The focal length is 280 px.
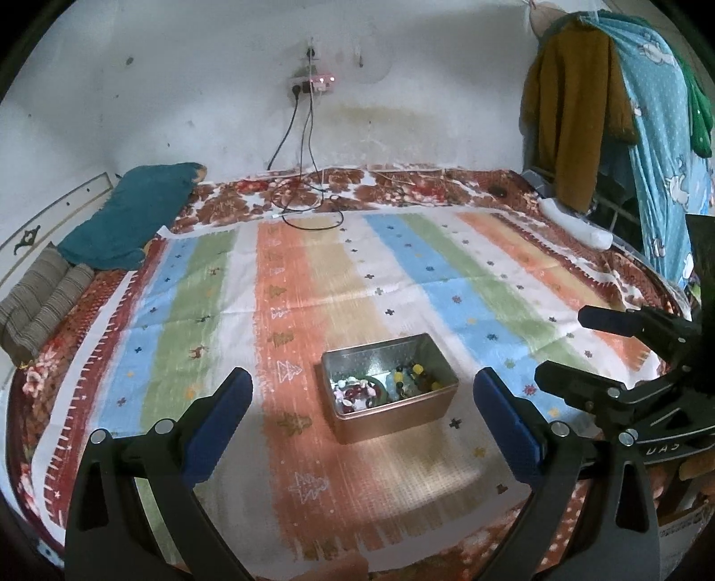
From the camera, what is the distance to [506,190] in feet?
3.62

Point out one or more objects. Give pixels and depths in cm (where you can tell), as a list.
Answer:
- teal blanket [130, 214]
- striped cloth [312, 286]: 53.2 cm
- copper-coloured metal tin [393, 418]: 27.5 cm

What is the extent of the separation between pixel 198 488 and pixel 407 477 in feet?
0.76

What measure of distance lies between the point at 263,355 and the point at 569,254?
965 mm

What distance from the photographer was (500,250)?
71.5 cm

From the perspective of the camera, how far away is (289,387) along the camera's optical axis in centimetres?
33.8

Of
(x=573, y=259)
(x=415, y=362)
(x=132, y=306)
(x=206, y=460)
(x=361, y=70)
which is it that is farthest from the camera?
(x=361, y=70)

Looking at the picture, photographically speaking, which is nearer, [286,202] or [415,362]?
[415,362]

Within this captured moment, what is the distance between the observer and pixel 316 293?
20.17 inches

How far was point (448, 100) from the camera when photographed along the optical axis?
994 millimetres

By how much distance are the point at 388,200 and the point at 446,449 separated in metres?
0.87

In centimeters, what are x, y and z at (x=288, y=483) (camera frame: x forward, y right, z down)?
(23.1, -7.7, 19.8)

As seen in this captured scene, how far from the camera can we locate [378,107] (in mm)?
973

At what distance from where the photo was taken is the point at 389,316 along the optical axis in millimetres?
473

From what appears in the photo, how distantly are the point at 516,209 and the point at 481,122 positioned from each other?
0.49 m

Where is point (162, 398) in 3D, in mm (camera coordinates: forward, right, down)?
(292, -281, 147)

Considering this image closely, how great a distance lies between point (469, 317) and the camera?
0.48m

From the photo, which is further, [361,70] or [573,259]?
[361,70]
